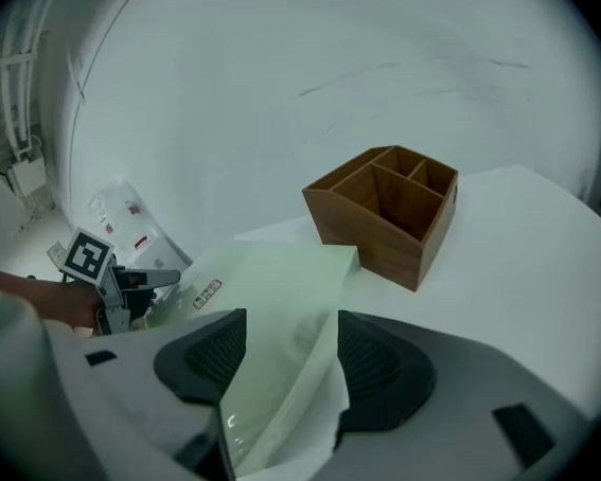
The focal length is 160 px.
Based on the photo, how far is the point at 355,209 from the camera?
17.2cm

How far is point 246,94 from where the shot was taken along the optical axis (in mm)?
390

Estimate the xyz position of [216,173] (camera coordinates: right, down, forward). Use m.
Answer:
(-0.349, -0.281, 0.583)

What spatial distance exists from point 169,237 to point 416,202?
1.273 meters

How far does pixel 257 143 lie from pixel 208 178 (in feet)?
0.926

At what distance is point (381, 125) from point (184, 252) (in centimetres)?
129.2

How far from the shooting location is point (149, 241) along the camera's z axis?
2.613 ft

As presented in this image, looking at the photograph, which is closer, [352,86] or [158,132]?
[352,86]

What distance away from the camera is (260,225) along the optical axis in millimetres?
724

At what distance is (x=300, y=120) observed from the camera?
0.435 meters

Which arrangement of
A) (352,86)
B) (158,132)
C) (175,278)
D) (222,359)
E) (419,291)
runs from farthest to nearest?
(158,132), (352,86), (175,278), (419,291), (222,359)

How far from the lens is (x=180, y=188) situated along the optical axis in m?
0.646

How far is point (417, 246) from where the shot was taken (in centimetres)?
13.9

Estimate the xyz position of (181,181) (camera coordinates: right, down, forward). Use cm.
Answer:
(-57.0, -28.0, 62.3)

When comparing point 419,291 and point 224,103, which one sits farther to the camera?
point 224,103

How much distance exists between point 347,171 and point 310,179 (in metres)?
0.321

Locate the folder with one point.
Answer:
(275, 278)

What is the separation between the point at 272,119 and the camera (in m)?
0.440
